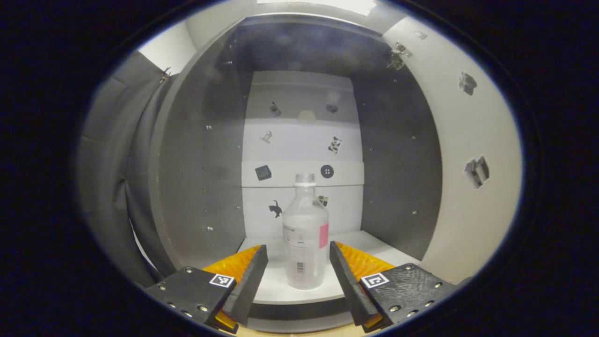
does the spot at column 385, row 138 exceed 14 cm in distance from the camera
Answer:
yes
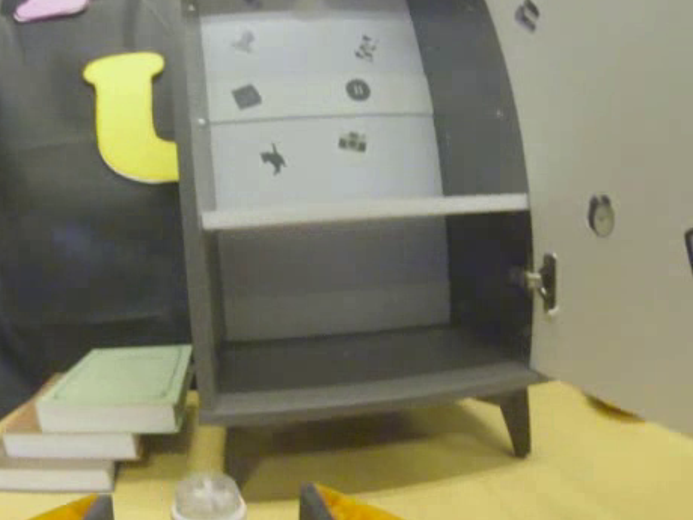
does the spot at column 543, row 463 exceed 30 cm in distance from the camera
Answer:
yes
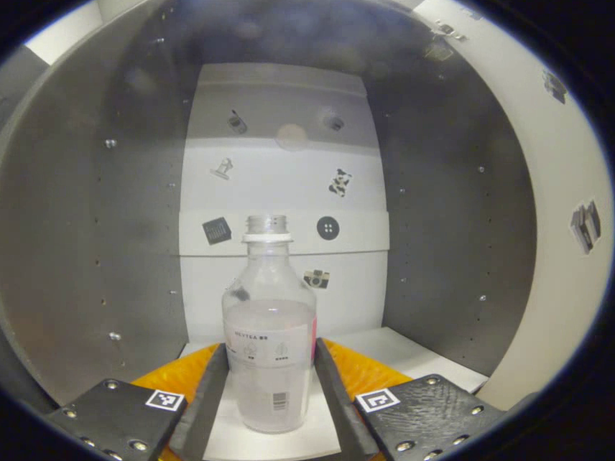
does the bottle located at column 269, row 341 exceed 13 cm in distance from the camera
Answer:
no
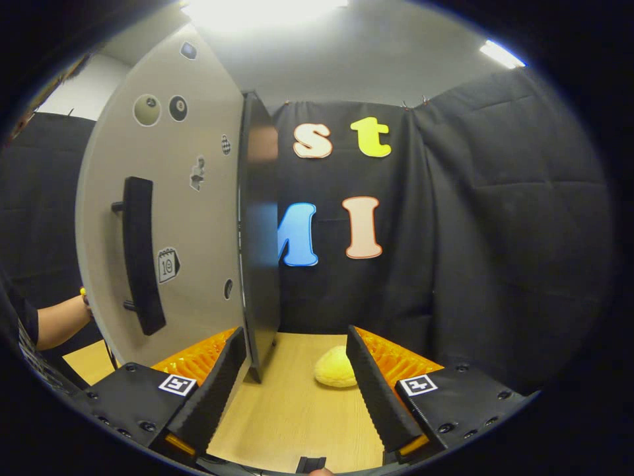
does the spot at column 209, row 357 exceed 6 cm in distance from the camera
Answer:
yes
